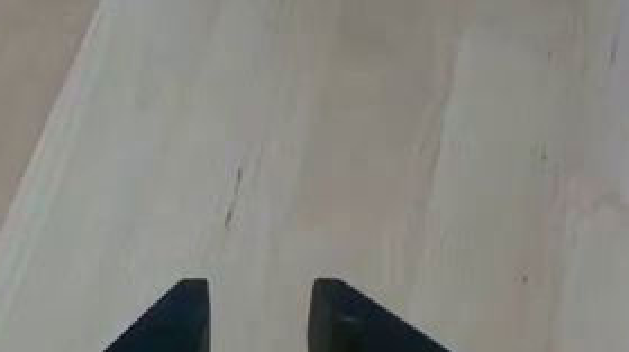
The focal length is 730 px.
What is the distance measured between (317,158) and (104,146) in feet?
0.255

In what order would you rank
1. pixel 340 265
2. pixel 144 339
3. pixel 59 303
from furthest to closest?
pixel 340 265
pixel 59 303
pixel 144 339

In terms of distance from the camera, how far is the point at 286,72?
0.922 ft

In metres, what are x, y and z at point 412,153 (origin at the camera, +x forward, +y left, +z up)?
(0.274, -0.034, 0.008)

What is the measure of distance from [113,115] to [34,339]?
87mm

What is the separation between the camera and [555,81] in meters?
0.295

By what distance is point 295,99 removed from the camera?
10.88 inches

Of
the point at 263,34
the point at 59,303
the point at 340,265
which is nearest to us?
the point at 59,303

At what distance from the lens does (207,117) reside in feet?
0.880

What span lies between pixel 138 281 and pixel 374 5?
146mm

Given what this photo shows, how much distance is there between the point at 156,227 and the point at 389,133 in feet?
0.304

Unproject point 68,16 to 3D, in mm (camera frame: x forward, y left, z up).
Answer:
(279, 98, 63)

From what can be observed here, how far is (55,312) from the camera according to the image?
0.754 feet

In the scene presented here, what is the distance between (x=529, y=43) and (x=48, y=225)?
19.6 cm

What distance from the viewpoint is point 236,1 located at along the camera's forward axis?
29.2cm

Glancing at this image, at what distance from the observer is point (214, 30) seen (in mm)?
285

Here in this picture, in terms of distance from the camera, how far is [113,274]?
0.238m

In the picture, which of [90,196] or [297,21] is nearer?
[90,196]

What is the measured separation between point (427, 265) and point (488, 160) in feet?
0.157

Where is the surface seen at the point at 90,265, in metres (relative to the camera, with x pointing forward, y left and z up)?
(0.238, 0.076, -0.031)

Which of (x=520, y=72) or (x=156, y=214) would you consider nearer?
(x=156, y=214)

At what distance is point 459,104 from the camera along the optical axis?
285mm
